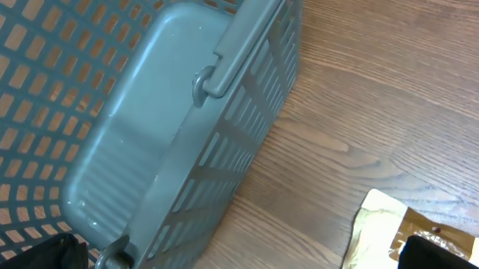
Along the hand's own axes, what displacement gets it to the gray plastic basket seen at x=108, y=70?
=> left: 175 millimeters / down: 33 millimeters / forward: 364 millimeters
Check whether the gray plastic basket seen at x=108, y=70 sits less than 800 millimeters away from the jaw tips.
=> yes
